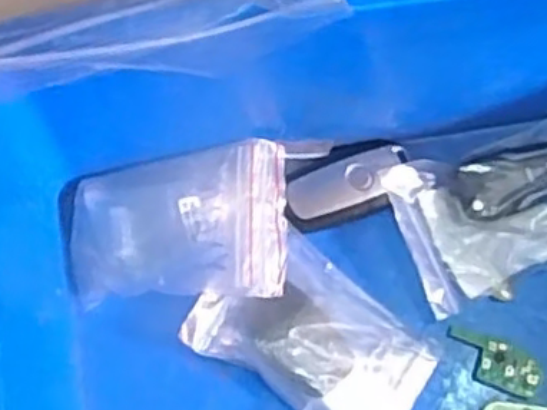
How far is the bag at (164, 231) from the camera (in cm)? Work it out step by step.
Endpoints: (68, 222), (288, 224)
True size ≈ 10.8 cm
Apparent size = √((288 - 68)² + (224 - 222)²) = 220 px
Focal length ≈ 870 px
Distance = focal length × true size / apparent size = 870 × 10.8 / 220 = 42.7 cm
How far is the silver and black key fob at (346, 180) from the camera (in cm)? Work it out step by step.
Endpoints: (286, 197), (407, 159)
True size ≈ 6.7 cm
Apparent size = √((407 - 286)² + (197 - 159)²) = 127 px
Distance = focal length × true size / apparent size = 870 × 6.7 / 127 = 45.9 cm
